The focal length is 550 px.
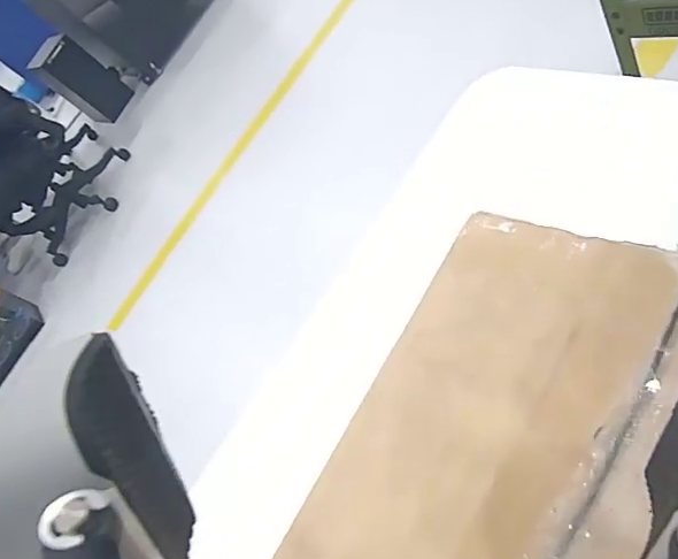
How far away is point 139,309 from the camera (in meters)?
2.149

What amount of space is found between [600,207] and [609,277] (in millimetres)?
233

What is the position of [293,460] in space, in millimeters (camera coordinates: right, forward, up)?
(-43, 500, -167)

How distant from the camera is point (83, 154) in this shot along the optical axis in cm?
346.7

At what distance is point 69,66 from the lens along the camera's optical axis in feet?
10.942

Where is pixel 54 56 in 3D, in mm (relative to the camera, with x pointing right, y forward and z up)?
(-1559, 3294, 1214)

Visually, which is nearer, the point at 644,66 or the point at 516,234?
the point at 516,234

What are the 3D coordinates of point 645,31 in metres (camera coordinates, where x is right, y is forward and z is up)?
(0.422, 0.752, 0.345)

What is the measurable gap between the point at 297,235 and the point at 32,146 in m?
1.764

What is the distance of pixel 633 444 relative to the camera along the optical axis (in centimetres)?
18.5

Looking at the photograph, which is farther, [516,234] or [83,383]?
[516,234]

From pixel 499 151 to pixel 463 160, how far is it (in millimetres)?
37

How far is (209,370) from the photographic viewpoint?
169.2 cm

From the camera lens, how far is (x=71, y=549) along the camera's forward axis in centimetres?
7.0

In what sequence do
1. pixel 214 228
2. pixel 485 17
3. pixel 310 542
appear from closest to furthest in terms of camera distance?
pixel 310 542 < pixel 485 17 < pixel 214 228

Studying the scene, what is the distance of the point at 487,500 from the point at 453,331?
0.084 meters

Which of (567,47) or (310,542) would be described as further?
(567,47)

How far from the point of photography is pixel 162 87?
3.239m

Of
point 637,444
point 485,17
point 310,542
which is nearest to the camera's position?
point 637,444

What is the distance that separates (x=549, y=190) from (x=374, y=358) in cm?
21.3

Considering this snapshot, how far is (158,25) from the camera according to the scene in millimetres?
3348

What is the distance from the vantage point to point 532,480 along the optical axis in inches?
7.98

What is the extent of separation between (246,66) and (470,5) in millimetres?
1188
